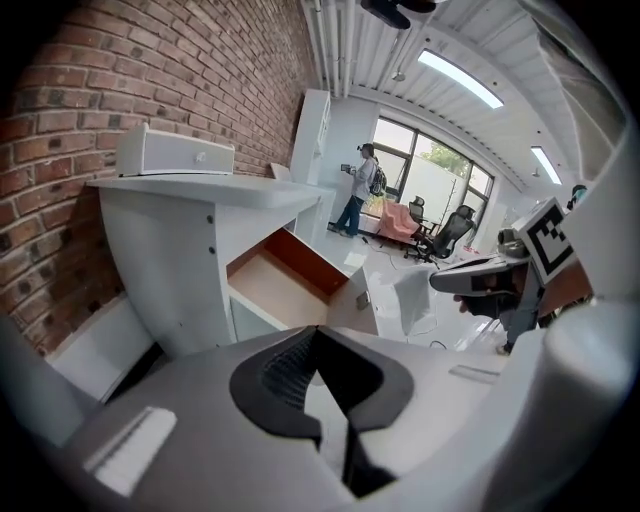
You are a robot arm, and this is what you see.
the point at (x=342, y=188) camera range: 2.81 metres
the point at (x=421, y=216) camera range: 2.82 metres
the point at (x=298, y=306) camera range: 0.39 metres
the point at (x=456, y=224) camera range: 1.61 metres
